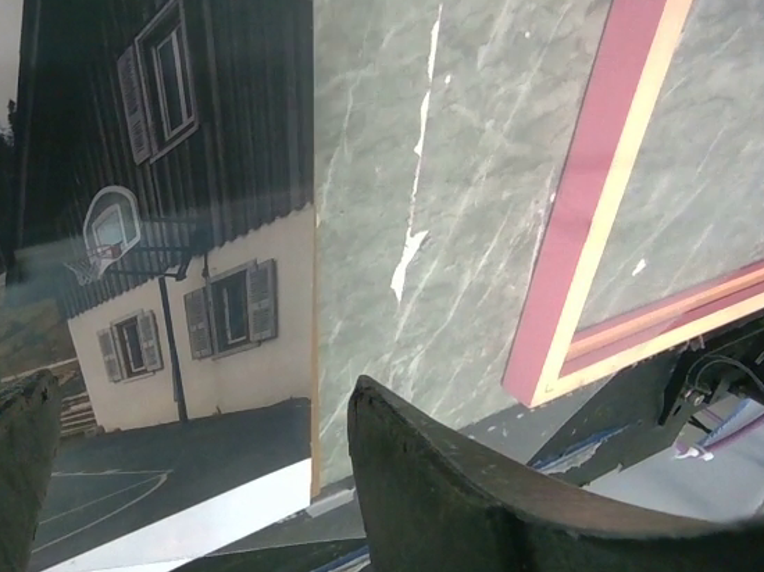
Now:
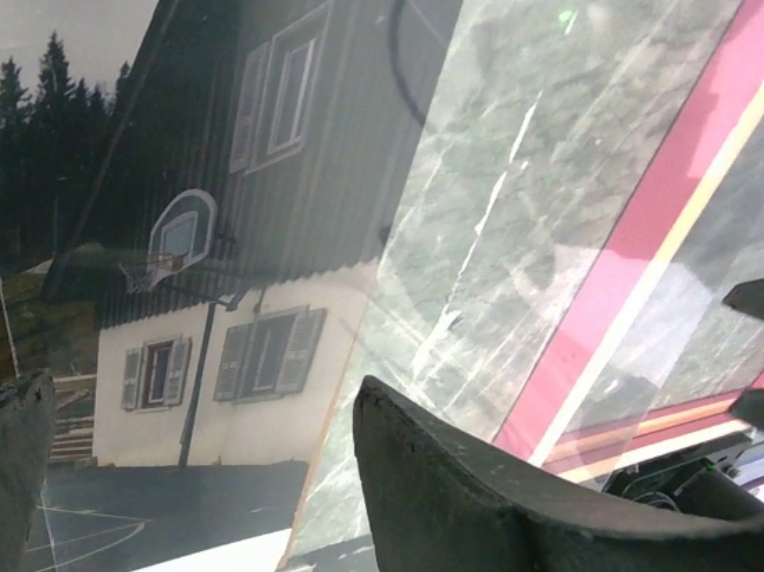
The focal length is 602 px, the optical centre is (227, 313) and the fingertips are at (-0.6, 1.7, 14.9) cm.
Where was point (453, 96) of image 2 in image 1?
[342, 37]
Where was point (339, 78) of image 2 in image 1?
[211, 56]
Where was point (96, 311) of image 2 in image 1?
[58, 306]
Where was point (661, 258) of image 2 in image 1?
[651, 128]
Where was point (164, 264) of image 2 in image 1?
[104, 254]
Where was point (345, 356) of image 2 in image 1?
[310, 297]
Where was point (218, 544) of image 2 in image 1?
[243, 483]
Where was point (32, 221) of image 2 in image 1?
out of view
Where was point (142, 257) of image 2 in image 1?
[82, 253]
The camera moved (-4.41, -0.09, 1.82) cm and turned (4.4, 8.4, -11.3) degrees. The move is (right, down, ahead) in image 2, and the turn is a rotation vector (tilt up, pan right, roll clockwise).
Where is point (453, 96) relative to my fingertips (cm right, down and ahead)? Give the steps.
In image 1: (342, 37)
Lens distortion: small
Without the rotation = (342, 37) rotated by (-4.4, -8.4, 11.3) degrees = (295, 114)
Parallax in x = 295 - 453 = -158 px
Pixels from centre = 295 - 227 = 68 px
Depth = (focal length × move right - pixels from centre × move ahead) / parallax = (602 × (-4.41) - 68 × 1.82) / (-158) = (-2654.82 - 123.76) / (-158) = -2778.58 / (-158) = 17.6 cm
Right of the camera = (x - centre x) × depth / focal length = (453 - 227) × 17.6 / 602 = 6.6 cm
Down from the camera = (y - centre y) × depth / focal length = (96 - 313) × 17.6 / 602 = -6.3 cm
Offset = (right, down, depth) - fingertips = (6.6, -6.3, 17.6) - (-0.6, 1.7, 14.9) = (7.2, -8.0, 2.7) cm
Between the fingers? no
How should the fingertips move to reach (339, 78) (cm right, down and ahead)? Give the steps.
In image 1: (211, 56)
Lens distortion: small
Without the rotation = (211, 56) rotated by (-4.4, -8.4, 11.3) degrees = (170, 100)
Parallax in x = 170 - 339 = -169 px
Pixels from centre = 170 - 227 = -57 px
Depth = (focal length × move right - pixels from centre × move ahead) / parallax = (602 × (-4.41) - (-57) × 1.82) / (-169) = (-2654.82 - (-103.74)) / (-169) = -2551.08 / (-169) = 15.1 cm
Right of the camera = (x - centre x) × depth / focal length = (339 - 227) × 15.1 / 602 = 2.8 cm
Down from the camera = (y - centre y) × depth / focal length = (78 - 313) × 15.1 / 602 = -5.9 cm
Offset = (right, down, depth) - fingertips = (2.8, -5.9, 15.1) - (-0.6, 1.7, 14.9) = (3.4, -7.6, 0.2) cm
Between the fingers? no
